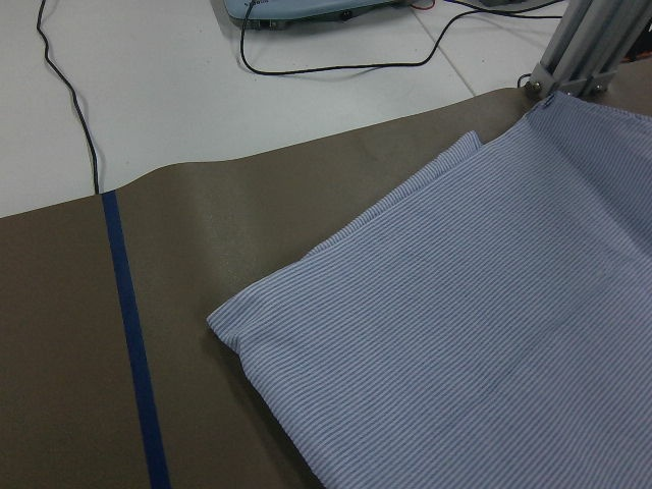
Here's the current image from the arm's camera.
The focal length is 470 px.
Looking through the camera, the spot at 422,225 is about 35 cm away.
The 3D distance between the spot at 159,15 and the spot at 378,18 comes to 29 cm.
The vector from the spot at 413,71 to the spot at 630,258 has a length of 35 cm.
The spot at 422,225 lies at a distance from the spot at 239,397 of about 17 cm.
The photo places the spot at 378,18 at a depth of 64 cm.
